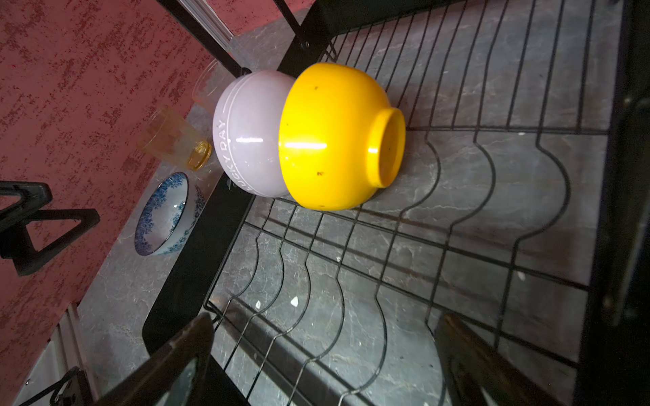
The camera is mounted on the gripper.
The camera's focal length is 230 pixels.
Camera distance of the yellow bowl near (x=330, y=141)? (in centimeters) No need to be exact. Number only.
14
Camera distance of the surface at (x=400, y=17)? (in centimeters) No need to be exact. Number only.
27
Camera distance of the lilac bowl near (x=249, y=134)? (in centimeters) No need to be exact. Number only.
18
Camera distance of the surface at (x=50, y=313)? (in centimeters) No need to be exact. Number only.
48
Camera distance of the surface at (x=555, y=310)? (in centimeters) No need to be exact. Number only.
13
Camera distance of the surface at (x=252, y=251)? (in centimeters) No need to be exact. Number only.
28
